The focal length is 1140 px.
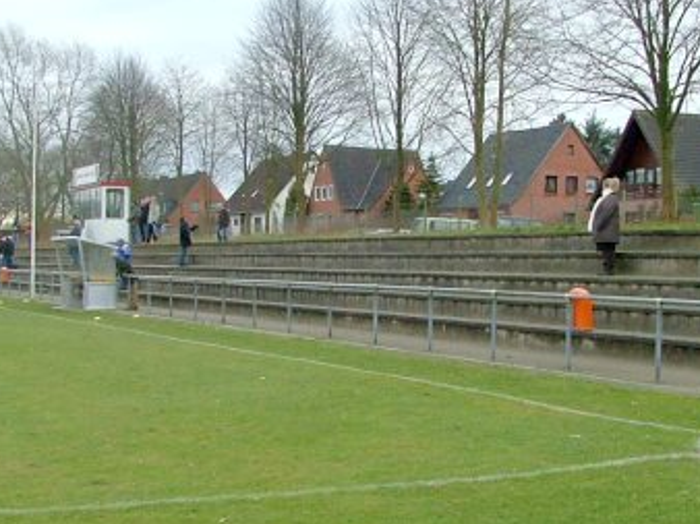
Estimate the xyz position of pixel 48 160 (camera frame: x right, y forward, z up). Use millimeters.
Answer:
(-19323, 74054, 6503)

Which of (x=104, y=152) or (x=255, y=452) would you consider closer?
(x=255, y=452)

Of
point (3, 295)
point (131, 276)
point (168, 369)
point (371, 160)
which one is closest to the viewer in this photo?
point (168, 369)

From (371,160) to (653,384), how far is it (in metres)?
66.8

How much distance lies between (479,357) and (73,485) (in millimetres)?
10457

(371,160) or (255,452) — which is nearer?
(255,452)

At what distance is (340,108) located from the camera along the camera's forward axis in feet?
141

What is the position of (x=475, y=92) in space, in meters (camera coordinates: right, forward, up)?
(3.65, 33.16, 4.94)

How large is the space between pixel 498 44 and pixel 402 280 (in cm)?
1052

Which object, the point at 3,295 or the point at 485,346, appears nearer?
the point at 485,346

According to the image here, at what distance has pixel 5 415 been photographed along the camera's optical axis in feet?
36.0

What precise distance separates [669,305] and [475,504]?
8.07m

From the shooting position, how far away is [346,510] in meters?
6.87

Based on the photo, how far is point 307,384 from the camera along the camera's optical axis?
13.6m

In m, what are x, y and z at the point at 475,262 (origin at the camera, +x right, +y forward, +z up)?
(2.63, 23.82, 0.00)

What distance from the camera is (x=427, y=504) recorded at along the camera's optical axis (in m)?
7.02

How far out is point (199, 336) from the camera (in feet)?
72.2

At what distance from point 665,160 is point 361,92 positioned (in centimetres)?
1721

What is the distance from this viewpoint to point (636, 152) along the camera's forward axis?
5328cm

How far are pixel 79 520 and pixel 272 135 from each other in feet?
130

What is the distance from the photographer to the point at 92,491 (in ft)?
24.6

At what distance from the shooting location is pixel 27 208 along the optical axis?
3181 inches

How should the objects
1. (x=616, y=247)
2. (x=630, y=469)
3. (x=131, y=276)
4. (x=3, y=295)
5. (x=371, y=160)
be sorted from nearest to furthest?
(x=630, y=469), (x=616, y=247), (x=131, y=276), (x=3, y=295), (x=371, y=160)
